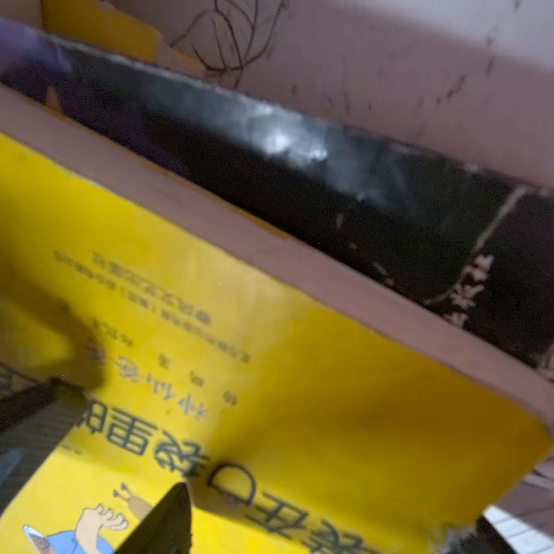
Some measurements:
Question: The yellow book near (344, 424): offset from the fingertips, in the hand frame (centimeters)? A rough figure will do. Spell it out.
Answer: Right by one centimetre, up by four centimetres, back by one centimetre

